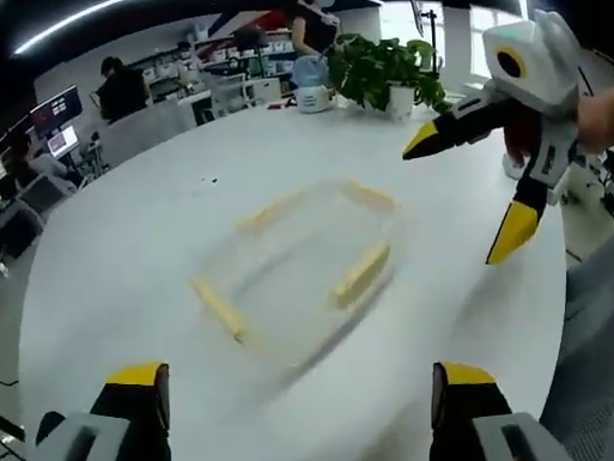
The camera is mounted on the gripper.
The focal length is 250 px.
Pixel (107, 244) and pixel (286, 32): which of them is farther from the lens?
A) pixel (286, 32)
B) pixel (107, 244)
Answer:
A)
Pixel (216, 378) and pixel (409, 420): which of them is farther from the lens?
A) pixel (409, 420)
B) pixel (216, 378)
Answer:
B)
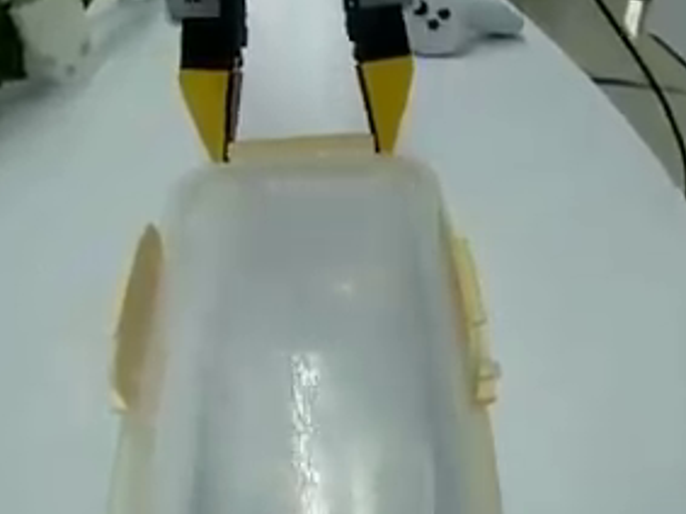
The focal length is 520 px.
Pixel (47, 347) and pixel (195, 384): which of them is farther from the lens?
A) pixel (195, 384)
B) pixel (47, 347)
Answer:
B)
Pixel (86, 151) and pixel (444, 166): which of them is farther from the lens?
A) pixel (444, 166)
B) pixel (86, 151)
Answer:
B)
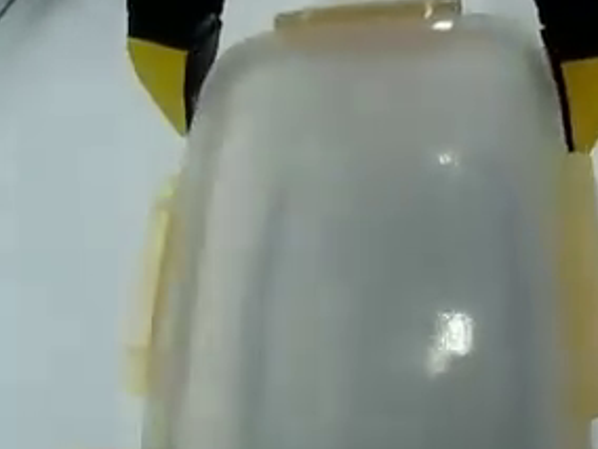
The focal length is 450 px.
Pixel (49, 76) and pixel (91, 439): which of them is farther from the lens?
A) pixel (91, 439)
B) pixel (49, 76)
Answer:
B)
Pixel (41, 91) and pixel (41, 439): which of them is farther from the lens?
A) pixel (41, 91)
B) pixel (41, 439)
Answer:
A)
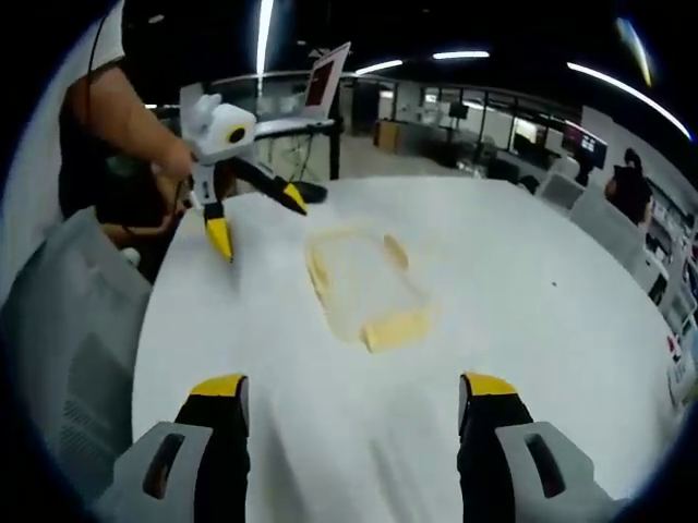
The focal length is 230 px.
Pixel (360, 180) and pixel (417, 434): which of them is farther from the lens?
A) pixel (360, 180)
B) pixel (417, 434)
Answer:
A)
Pixel (227, 250) and pixel (459, 160): which of them is farther from the lens?
A) pixel (227, 250)
B) pixel (459, 160)
Answer:
B)
